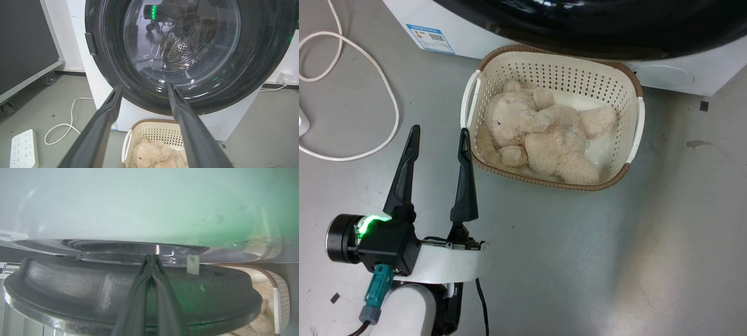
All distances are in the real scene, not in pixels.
What's the straight distance from pixel (271, 321) over to pixel (263, 285)?
11.0 cm.
does the camera sit more than 82 cm from pixel (271, 321)
No.
What's the z-distance of pixel (263, 285) from the camera?
37.9 cm.
